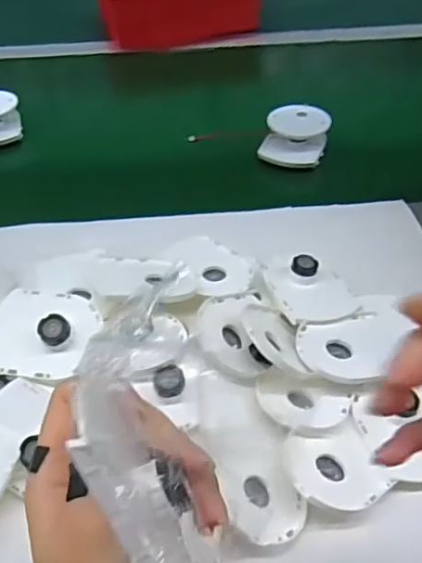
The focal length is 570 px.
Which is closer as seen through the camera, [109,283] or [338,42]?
[109,283]

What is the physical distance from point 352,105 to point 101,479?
2.838 feet

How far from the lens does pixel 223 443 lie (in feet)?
1.097

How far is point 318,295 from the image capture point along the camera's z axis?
41.6 centimetres

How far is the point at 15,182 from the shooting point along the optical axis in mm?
714

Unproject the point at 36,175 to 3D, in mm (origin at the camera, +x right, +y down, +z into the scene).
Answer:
(-224, -136, 727)

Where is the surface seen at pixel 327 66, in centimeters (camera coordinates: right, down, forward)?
(18.1, -33.4, 88.8)

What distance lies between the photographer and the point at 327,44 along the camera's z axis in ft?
2.863

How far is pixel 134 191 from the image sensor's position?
78.5 cm

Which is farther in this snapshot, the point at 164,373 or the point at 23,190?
the point at 23,190

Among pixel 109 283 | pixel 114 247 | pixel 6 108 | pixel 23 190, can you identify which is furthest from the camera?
pixel 23 190

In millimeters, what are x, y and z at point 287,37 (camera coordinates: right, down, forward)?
(116, -370, 867)

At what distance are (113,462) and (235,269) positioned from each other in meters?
0.279

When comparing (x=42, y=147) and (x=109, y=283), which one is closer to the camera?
(x=109, y=283)

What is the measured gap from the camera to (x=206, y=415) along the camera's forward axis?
0.343 m

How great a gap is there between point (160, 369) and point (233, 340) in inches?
2.16

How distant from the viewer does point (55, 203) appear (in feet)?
2.451

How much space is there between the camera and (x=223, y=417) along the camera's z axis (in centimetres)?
34.5

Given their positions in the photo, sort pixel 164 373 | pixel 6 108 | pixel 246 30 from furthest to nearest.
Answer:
pixel 246 30, pixel 6 108, pixel 164 373

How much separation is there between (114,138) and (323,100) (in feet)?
1.161

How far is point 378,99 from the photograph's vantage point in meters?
0.901

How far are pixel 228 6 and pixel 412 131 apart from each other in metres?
0.345

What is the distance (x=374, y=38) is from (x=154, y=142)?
37.5 centimetres
